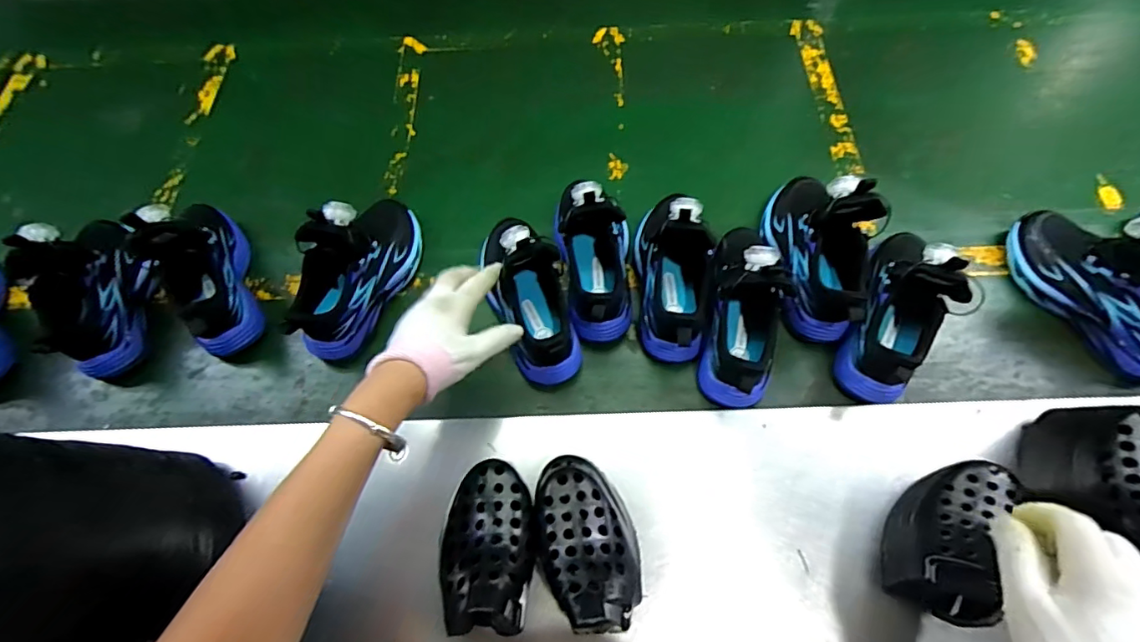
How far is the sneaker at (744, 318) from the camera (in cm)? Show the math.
Opposite edges: (756, 230), (729, 408)
Real size across the line of sight ~ 18.4 cm
Apparent size = sqrt((756 - 729)**2 + (408 - 230)**2) = 180 px
Focal length ~ 520 px
Distance from the camera = focal length * real size / apparent size = 520 * 18.4 / 180 = 53.2 cm
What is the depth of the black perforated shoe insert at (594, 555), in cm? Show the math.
Opposite edges: (578, 456), (596, 634)
Real size across the line of sight ~ 14.9 cm
Apparent size = sqrt((596 - 578)**2 + (634 - 456)**2) = 179 px
Distance from the camera = focal length * real size / apparent size = 520 * 14.9 / 179 = 43.3 cm
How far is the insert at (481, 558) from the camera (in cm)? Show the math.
Opposite edges: (496, 458), (496, 633)
Real size across the line of sight ~ 14.1 cm
Apparent size = 633 - 458 = 175 px
Distance from the camera = focal length * real size / apparent size = 520 * 14.1 / 175 = 41.9 cm
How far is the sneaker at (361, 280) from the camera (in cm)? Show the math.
Opposite edges: (340, 201), (340, 362)
Real size across the line of sight ~ 17.5 cm
Apparent size = 362 - 201 = 161 px
Distance from the camera = focal length * real size / apparent size = 520 * 17.5 / 161 = 56.5 cm
